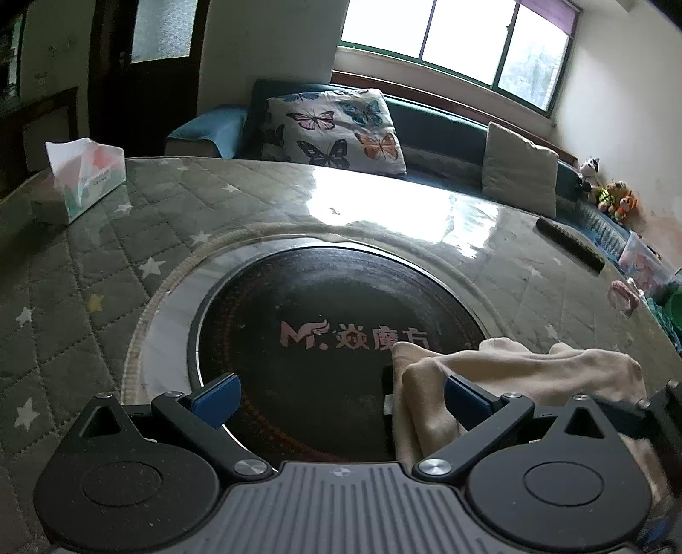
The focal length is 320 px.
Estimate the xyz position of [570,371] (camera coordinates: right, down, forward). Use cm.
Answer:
(18.6, 5.9, 20.7)

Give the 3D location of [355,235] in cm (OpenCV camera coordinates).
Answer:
(1.3, -7.0, 34.1)

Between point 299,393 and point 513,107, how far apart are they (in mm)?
2992

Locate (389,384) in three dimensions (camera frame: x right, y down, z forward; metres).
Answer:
(0.031, 0.057, 0.209)

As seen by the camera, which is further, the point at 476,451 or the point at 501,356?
the point at 501,356

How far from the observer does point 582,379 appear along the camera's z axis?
0.201 metres

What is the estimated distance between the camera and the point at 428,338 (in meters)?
0.248

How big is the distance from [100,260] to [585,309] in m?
0.565

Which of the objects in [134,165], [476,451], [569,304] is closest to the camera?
[476,451]

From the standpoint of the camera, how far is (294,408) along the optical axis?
0.598ft

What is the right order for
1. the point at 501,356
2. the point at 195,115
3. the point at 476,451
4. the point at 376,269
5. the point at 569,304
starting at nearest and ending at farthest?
the point at 476,451 → the point at 501,356 → the point at 376,269 → the point at 569,304 → the point at 195,115

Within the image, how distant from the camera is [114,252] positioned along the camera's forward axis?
0.244m

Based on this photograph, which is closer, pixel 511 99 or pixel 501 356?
pixel 501 356

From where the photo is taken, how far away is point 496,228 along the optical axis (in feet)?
1.474

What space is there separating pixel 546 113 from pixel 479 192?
1693 millimetres

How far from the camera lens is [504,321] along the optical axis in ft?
0.917

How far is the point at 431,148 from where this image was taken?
1665mm

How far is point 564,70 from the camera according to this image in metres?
1.840

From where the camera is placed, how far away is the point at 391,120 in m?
1.430

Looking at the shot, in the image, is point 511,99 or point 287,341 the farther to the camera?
point 511,99

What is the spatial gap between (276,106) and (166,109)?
915 mm

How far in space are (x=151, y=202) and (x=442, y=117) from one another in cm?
174.9

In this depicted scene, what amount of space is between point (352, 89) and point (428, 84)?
1008mm
